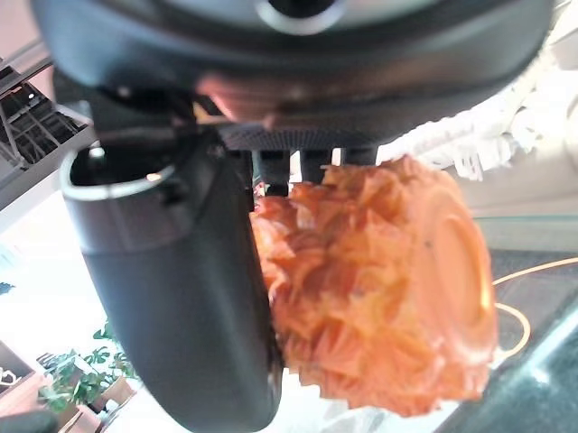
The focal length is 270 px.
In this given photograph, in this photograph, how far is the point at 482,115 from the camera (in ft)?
1.537

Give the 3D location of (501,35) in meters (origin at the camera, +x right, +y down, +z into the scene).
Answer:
(0.035, -0.031, 0.044)

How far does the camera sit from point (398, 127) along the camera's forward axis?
0.060 meters

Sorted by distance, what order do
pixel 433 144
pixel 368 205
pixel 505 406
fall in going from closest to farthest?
pixel 368 205 < pixel 505 406 < pixel 433 144

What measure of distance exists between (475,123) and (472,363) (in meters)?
0.545

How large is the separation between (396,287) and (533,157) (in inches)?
22.90

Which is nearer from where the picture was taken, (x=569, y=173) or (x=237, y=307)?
(x=237, y=307)

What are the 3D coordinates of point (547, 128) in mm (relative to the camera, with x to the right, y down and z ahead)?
(420, -156, 438)

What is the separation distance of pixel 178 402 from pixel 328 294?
4.5 centimetres

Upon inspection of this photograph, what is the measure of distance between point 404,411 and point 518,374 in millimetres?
210

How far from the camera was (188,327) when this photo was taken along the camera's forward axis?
0.061 m

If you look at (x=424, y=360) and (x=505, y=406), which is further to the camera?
(x=505, y=406)

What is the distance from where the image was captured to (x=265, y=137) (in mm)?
65

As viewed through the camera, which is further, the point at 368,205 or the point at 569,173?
the point at 569,173

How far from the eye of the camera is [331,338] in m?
0.072

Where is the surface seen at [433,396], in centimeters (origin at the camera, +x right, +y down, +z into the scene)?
(3.8, 4.4, 7.1)

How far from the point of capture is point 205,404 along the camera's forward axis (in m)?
0.068

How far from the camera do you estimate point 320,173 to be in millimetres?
112

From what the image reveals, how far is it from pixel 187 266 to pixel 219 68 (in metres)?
0.037

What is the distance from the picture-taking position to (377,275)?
7.0 centimetres

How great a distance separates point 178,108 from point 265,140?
0.022 m

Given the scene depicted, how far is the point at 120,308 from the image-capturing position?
2.26 inches

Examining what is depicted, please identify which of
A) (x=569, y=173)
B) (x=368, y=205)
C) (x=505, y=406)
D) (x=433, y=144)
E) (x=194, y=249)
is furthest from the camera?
(x=433, y=144)
